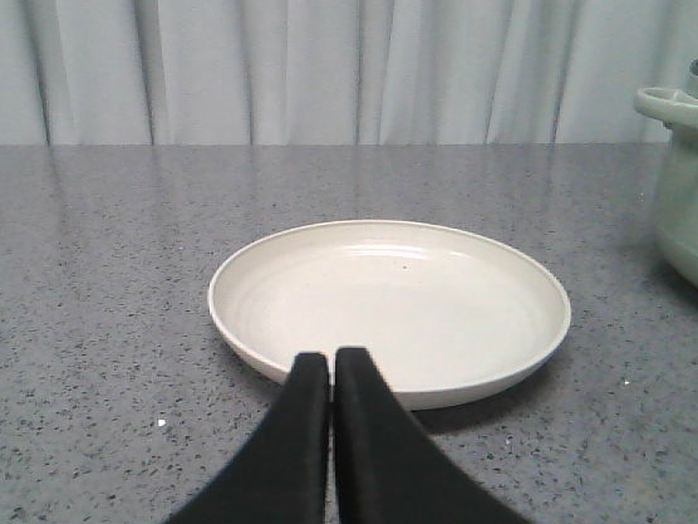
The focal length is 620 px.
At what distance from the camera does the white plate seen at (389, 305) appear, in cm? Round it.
Approximately 37 cm.
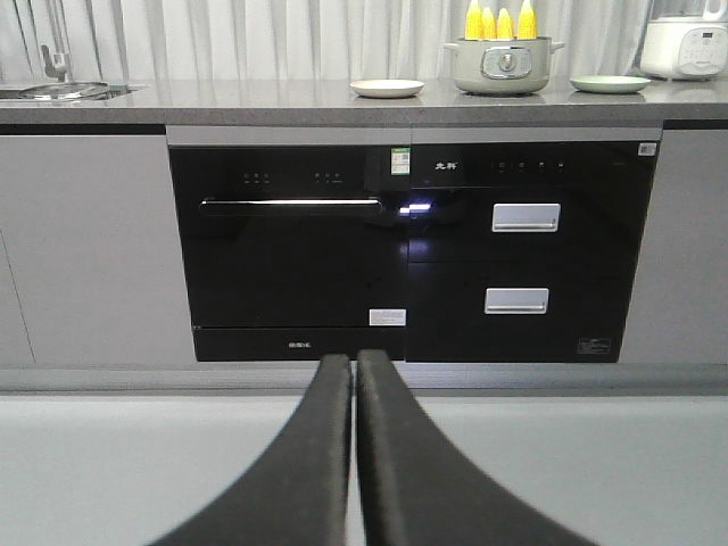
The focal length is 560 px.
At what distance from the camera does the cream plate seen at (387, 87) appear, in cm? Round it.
Approximately 152 cm.
